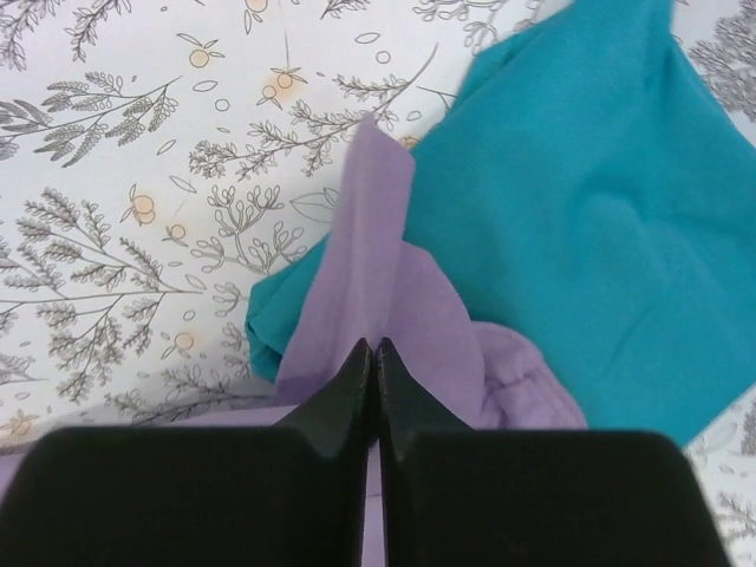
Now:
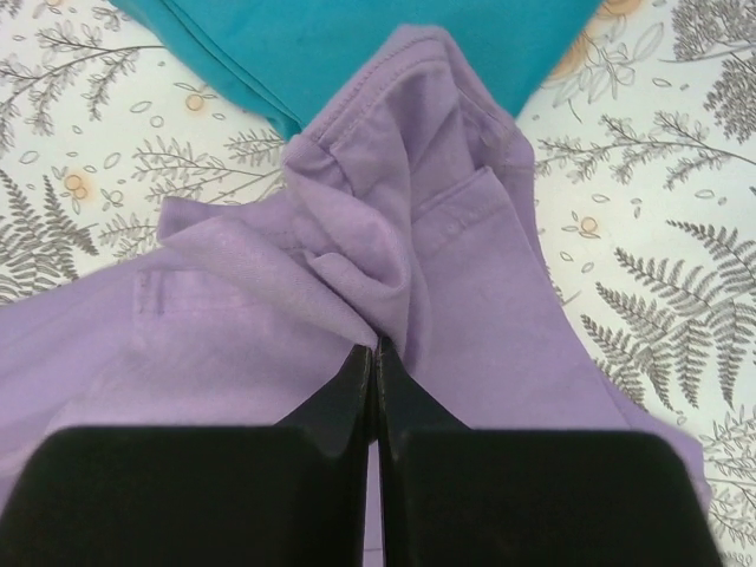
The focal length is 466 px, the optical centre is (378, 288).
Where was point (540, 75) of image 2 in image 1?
hidden
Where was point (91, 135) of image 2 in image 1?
hidden
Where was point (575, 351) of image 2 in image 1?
out of view
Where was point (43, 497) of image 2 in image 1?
on the gripper
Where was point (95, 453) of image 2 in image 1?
on the gripper
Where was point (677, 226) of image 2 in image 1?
out of view
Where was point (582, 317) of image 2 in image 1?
out of view
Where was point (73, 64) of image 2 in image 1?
[198, 405]
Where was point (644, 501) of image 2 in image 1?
on the gripper
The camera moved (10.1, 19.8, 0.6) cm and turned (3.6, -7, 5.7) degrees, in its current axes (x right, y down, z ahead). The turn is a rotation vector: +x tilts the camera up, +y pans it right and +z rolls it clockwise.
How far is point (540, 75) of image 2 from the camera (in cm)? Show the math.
In image 1: hidden, so can't triangulate
Estimated depth ≈ 20.8 cm
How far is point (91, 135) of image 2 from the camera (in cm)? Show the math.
In image 1: hidden, so can't triangulate
Estimated depth ≈ 24.0 cm
